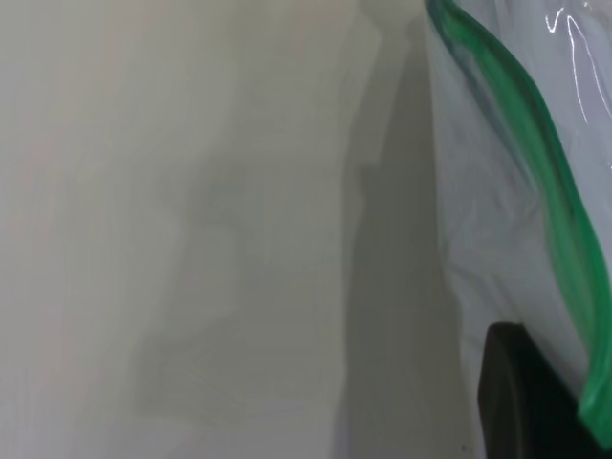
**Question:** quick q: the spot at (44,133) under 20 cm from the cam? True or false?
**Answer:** False.

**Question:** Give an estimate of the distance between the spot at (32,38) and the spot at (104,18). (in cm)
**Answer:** Roughly 3.6 cm.

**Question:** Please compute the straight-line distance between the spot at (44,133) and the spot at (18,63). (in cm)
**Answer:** Roughly 4.4 cm.

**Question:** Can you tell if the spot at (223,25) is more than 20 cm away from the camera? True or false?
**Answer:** True.

